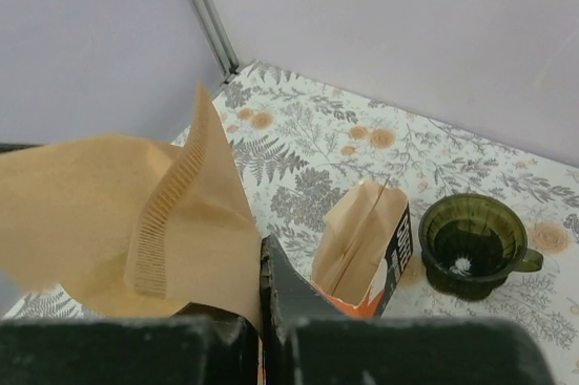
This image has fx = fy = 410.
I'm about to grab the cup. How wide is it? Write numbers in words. One hundred fourteen millimetres
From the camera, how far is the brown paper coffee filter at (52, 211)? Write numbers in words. One hundred eighteen millimetres
